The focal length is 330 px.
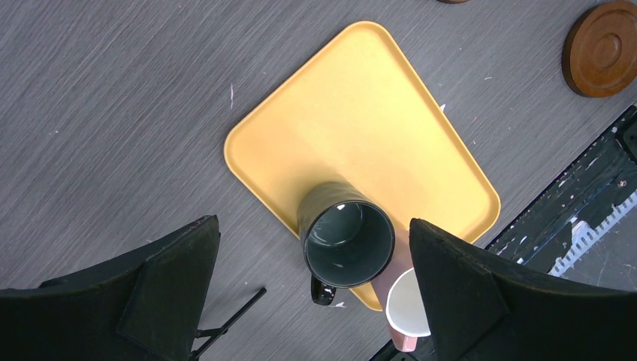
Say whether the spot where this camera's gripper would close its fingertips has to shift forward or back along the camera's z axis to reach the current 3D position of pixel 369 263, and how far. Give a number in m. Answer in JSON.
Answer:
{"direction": "forward", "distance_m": 0.186}

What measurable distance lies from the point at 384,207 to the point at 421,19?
0.217 meters

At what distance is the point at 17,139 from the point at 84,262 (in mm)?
144

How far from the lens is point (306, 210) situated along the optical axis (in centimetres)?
33.7

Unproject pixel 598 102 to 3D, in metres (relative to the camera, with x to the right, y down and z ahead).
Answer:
(0.363, -0.103, 0.416)

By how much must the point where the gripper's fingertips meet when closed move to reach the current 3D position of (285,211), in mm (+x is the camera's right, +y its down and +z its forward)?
(-36, 16, 233)

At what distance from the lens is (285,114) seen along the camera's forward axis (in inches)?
13.93

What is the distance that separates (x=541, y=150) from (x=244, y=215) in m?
0.388

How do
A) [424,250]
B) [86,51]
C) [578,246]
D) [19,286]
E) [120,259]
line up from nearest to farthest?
[120,259] → [424,250] → [86,51] → [19,286] → [578,246]

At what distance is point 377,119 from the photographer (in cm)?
37.2

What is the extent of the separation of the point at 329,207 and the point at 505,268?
0.212 metres

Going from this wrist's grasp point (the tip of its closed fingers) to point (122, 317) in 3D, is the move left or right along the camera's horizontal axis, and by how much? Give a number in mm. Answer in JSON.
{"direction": "left", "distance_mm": 44}

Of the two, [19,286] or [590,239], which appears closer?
[19,286]

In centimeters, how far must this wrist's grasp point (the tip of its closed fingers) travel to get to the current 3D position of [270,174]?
22.7

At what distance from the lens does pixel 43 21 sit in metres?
0.298

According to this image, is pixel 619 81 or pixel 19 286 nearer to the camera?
pixel 19 286

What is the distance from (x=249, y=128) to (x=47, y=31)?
203mm

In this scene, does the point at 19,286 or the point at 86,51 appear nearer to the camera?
the point at 86,51

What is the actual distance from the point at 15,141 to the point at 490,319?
425 millimetres

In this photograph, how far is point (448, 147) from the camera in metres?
0.396

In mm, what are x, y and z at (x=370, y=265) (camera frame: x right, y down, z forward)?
(54, 85, 334)

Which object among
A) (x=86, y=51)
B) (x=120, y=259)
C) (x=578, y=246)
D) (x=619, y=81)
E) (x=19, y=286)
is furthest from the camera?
(x=578, y=246)

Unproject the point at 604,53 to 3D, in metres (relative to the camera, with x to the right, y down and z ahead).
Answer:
(0.349, -0.158, 0.393)

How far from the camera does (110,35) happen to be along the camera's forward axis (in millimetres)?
309

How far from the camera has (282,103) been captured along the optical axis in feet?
1.148

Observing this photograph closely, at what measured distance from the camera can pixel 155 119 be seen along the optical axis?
33.5 cm

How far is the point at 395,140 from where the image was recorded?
1.254 ft
